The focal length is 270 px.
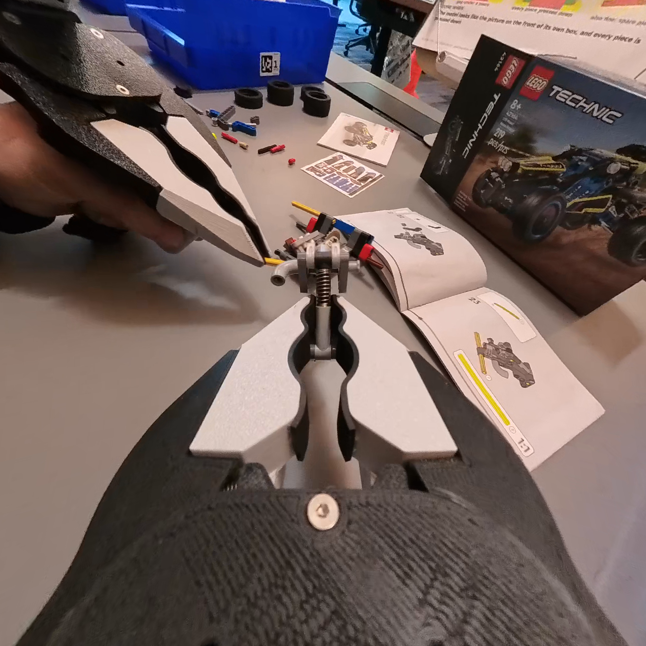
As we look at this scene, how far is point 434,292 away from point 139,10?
65.2 cm

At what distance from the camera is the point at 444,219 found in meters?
0.328

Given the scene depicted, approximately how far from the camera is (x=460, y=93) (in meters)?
0.296

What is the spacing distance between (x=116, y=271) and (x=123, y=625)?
22.7cm

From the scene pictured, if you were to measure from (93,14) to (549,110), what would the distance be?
86.9 centimetres

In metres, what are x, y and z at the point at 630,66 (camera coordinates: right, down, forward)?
(0.298, -0.249, 0.263)

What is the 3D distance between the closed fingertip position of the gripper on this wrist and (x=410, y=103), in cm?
63.9

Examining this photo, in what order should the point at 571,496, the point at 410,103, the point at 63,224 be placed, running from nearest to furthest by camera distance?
the point at 571,496, the point at 63,224, the point at 410,103

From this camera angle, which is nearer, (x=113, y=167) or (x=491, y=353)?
(x=113, y=167)

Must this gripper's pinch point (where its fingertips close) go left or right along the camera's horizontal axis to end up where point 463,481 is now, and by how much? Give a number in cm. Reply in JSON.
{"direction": "right", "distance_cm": 3.0}

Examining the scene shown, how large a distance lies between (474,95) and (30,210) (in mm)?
399

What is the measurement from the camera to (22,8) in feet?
0.419

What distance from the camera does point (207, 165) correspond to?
6.53 inches

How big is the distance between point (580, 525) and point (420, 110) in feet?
2.244

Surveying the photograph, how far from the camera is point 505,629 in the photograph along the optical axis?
0.124ft

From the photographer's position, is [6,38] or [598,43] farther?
[598,43]

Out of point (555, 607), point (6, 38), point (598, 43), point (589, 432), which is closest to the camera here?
point (555, 607)

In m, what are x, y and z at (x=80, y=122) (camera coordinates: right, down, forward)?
(-0.113, -0.093, 0.126)

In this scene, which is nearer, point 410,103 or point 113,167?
point 113,167

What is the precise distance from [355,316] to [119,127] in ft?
0.507

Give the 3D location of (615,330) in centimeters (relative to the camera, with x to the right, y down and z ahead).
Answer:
(28.3, 0.7, 26.2)

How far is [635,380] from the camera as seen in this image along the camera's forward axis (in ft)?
0.753

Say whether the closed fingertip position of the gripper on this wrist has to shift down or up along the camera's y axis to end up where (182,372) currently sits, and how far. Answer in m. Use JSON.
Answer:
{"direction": "down", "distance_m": 0.046}

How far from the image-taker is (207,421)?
70 millimetres

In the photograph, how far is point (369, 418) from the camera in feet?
0.233

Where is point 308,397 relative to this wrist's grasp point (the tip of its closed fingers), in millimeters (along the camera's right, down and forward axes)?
(-9, 63, 23)

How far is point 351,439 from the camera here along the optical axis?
7.3cm
